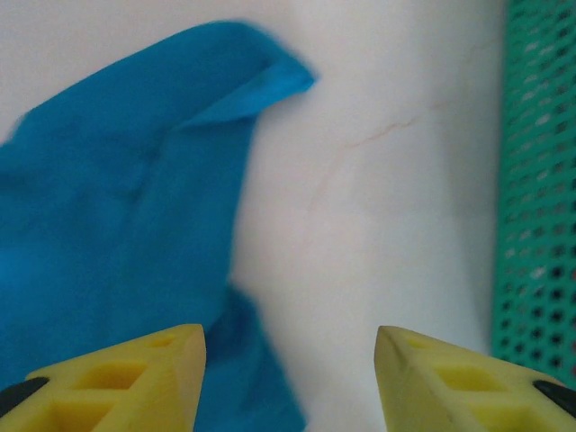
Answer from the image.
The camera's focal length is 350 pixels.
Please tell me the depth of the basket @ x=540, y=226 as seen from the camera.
7.3in.
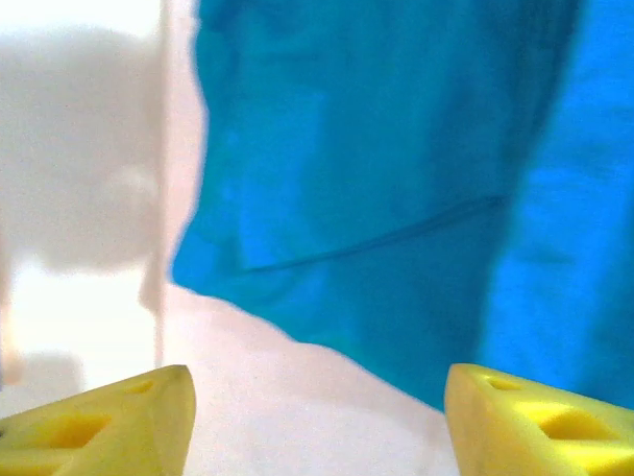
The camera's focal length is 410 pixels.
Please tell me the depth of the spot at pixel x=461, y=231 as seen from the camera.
6.0in.
